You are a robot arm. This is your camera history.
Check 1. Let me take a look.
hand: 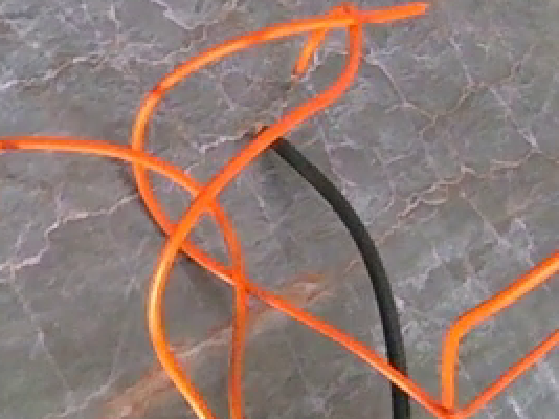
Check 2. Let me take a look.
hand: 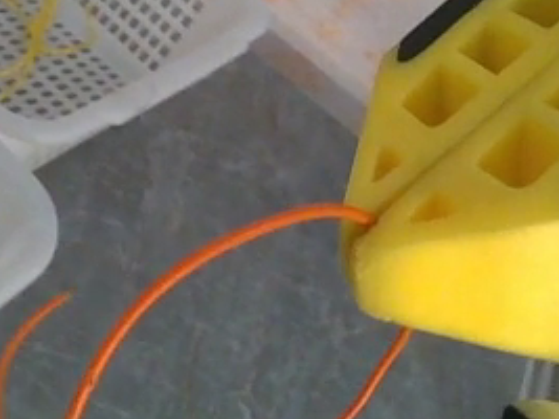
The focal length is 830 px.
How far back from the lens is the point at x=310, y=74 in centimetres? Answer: 74.9 centimetres
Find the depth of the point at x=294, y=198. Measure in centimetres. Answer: 62.0 centimetres
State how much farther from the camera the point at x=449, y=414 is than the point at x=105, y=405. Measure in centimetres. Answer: 14.1 centimetres
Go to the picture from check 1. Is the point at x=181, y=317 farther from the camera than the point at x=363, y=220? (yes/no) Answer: No
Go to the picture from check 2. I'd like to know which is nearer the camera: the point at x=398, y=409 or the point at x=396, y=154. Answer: The point at x=396, y=154
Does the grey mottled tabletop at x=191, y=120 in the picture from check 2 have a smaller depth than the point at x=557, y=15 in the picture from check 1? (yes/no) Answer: No
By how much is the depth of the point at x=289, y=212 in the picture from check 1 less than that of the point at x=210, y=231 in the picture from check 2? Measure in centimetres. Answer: 38.3 centimetres
